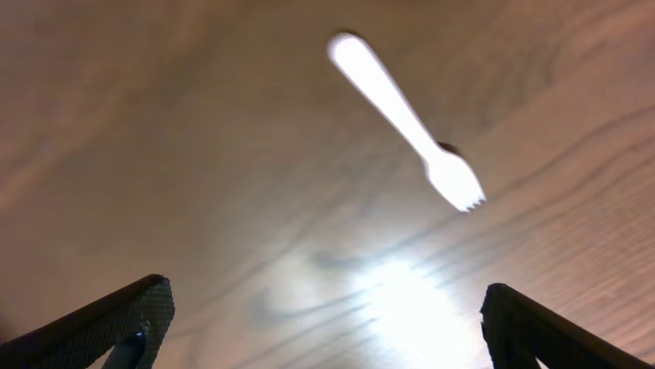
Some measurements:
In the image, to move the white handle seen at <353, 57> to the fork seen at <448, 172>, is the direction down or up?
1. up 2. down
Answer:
2.
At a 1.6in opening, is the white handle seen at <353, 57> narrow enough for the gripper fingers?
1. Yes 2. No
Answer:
1.
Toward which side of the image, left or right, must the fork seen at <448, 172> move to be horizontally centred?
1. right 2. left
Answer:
2.
